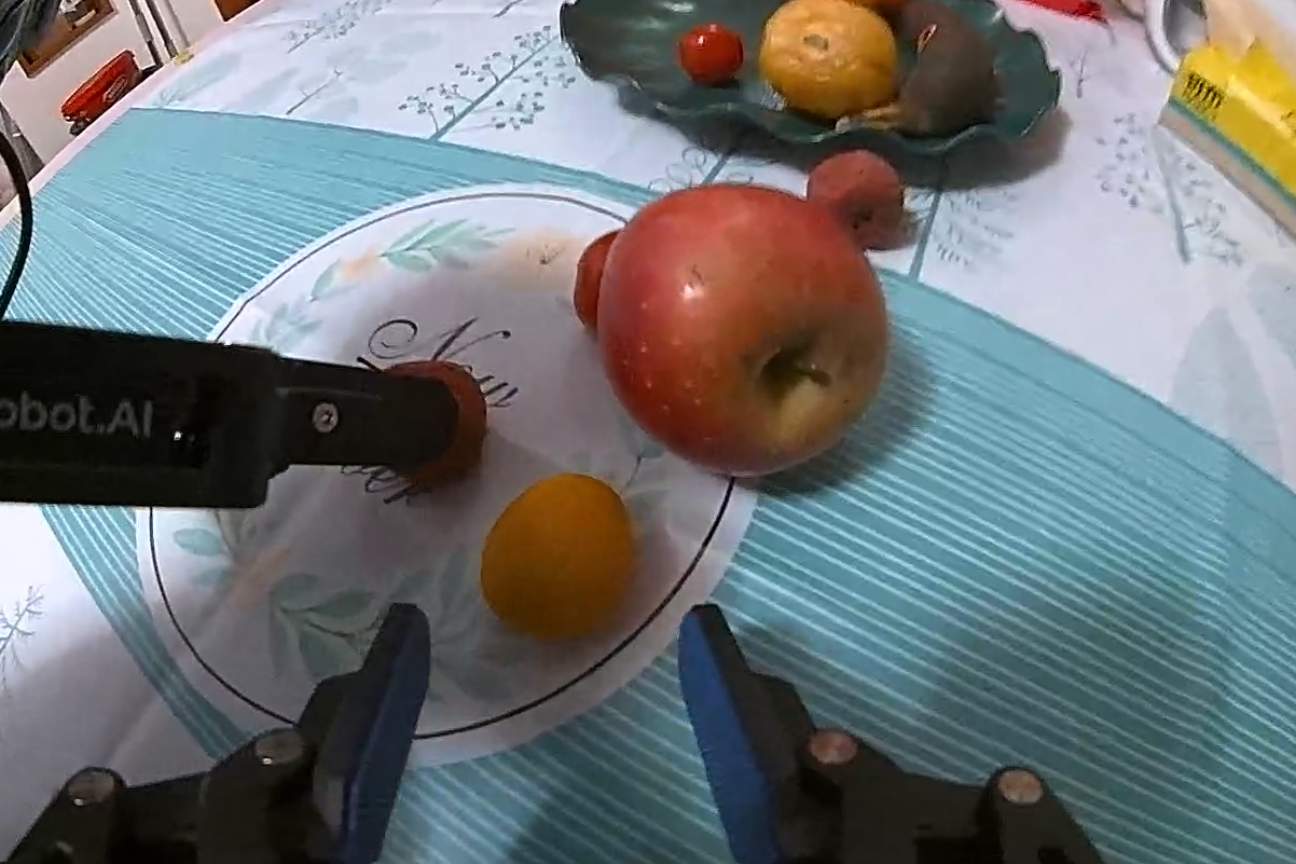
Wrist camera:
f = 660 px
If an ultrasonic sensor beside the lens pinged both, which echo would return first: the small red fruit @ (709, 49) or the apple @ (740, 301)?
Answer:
The apple.
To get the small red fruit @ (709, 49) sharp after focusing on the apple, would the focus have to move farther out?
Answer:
Yes.
